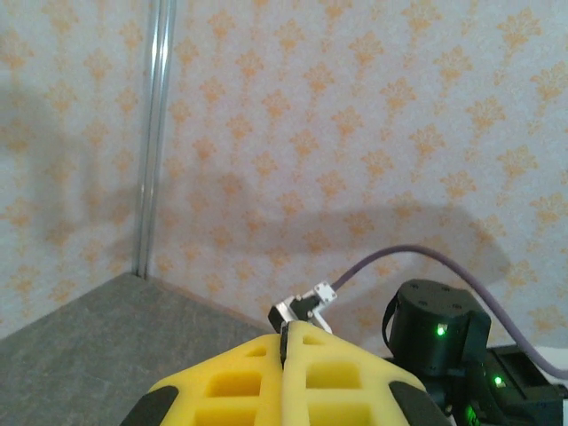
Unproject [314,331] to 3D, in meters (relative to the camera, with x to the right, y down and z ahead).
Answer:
(0.008, 0.028, 0.082)

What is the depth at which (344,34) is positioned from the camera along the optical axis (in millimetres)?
601

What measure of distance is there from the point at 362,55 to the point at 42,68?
1.678 ft

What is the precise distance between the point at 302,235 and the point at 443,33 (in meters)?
0.433

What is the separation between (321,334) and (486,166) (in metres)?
0.610

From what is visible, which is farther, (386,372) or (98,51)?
(98,51)

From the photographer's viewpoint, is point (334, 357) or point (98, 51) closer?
point (334, 357)

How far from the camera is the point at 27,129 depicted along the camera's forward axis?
1.745 ft

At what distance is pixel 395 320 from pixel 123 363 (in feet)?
1.650

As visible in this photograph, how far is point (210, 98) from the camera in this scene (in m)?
0.719

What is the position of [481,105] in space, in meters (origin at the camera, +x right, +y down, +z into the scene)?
(0.326, -0.175, 0.559)

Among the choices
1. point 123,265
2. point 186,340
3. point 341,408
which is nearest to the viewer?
point 341,408

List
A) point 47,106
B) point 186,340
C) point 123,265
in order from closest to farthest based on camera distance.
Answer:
1. point 47,106
2. point 186,340
3. point 123,265

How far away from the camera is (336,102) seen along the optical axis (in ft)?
2.084

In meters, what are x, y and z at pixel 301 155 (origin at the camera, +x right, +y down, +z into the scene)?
(0.042, -0.114, 0.685)

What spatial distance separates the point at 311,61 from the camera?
632 mm

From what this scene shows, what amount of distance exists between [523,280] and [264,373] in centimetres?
68.9

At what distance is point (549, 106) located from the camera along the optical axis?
0.529 m

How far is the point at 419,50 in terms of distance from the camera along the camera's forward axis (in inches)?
22.39

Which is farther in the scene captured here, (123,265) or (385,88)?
(123,265)

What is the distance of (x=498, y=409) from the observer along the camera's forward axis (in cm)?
27.7

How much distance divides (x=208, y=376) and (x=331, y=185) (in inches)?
24.70

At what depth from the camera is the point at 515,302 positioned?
61.6cm
